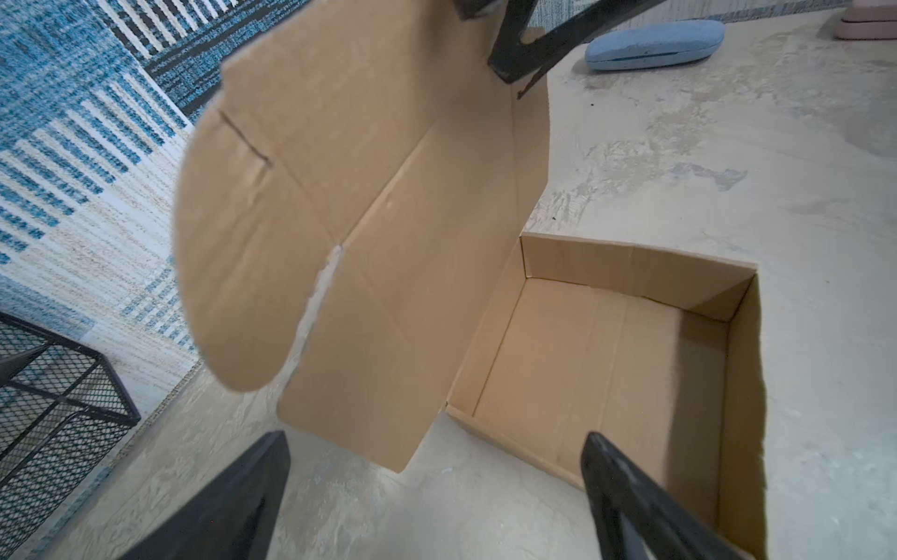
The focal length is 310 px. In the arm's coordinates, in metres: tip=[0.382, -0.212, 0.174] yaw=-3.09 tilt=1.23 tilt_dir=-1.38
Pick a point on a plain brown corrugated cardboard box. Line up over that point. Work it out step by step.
Plain brown corrugated cardboard box: pixel (366, 143)
Spot straight below the gripper: (514, 516)
Error right in the image ≈ 0.001 m
Error up in the image ≈ 0.072 m
Image right, in the arm's axes = (cos(yaw), sin(yaw)) = (cos(-3.09), sin(-3.09)) = (-0.999, -0.052)
Image up, in the arm's axes = (-sin(yaw), cos(yaw)) = (0.052, -0.999)
Move = error right × image right + error up × image up = 0.001 × (-0.999, -0.052) + 0.072 × (0.052, -0.999) = (0.003, -0.072) m
Target = tip + move = (0.382, -0.212) + (0.003, -0.072) = (0.385, -0.284) m
Length of the move = √(0.003² + (-0.072)²) = 0.072 m
Lined up before moving (within 0.02 m)? 0.072 ≥ 0.02, so no
